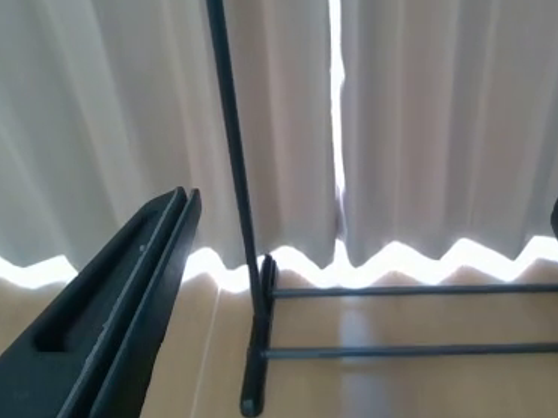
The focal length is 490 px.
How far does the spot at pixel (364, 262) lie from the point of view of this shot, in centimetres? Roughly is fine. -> The camera is 116 centimetres from the spot at pixel (364, 262).
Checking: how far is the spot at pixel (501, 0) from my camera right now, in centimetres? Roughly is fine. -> About 82 centimetres from the camera.
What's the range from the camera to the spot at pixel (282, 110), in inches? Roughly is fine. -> 40 inches, roughly.
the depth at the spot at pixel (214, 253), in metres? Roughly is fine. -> Around 1.22 metres.
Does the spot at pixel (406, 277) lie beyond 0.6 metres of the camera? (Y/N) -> Y
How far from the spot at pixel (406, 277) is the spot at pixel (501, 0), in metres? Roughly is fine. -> Roughly 0.61 metres.
